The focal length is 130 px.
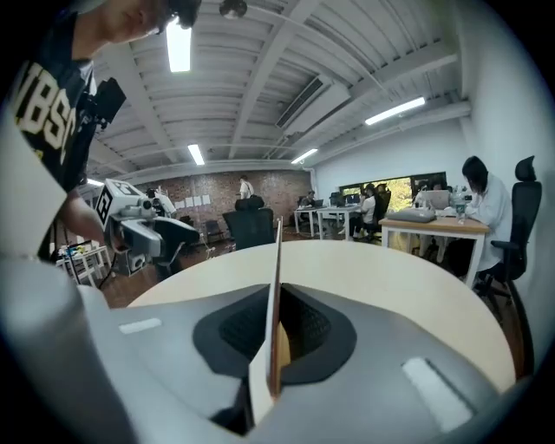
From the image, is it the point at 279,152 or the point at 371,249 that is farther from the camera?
the point at 279,152

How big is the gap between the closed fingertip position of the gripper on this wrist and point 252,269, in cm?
40.1

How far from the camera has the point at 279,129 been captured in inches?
114.28

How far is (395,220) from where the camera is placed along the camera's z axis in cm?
80.7

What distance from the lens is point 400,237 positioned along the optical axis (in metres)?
2.180

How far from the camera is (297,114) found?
2034mm

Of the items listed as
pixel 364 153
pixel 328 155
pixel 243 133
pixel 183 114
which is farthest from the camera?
pixel 328 155

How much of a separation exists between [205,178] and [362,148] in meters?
4.903

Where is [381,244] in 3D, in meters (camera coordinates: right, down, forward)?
(1.852, 0.412, 2.066)

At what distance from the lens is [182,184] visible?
135.57 inches

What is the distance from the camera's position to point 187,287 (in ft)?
1.192

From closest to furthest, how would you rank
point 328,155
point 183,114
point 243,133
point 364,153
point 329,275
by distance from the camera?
point 329,275 < point 183,114 < point 243,133 < point 364,153 < point 328,155

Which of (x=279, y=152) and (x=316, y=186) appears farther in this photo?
(x=316, y=186)

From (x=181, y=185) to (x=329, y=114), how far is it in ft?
14.300

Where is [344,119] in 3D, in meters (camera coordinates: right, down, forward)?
(1.548, -2.492, 2.518)

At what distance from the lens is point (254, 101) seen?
1.531m

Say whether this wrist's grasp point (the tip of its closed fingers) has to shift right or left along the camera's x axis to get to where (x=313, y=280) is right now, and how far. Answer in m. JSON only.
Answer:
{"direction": "right", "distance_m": 0.101}

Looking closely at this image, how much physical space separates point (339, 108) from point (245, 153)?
10.118 ft

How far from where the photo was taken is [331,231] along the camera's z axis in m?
3.427

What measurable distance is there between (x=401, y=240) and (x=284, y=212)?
381.1 centimetres

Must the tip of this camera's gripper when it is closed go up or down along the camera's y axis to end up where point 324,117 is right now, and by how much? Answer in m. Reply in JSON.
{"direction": "up", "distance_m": 2.154}

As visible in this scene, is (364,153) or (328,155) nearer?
(364,153)

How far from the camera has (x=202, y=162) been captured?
2827 mm

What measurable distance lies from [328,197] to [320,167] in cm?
120.9

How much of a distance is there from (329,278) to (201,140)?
3871 mm

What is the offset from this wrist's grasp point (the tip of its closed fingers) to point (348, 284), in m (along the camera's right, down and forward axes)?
(0.184, 0.113, 0.197)

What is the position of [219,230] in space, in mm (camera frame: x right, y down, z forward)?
(-1878, 259, 3822)
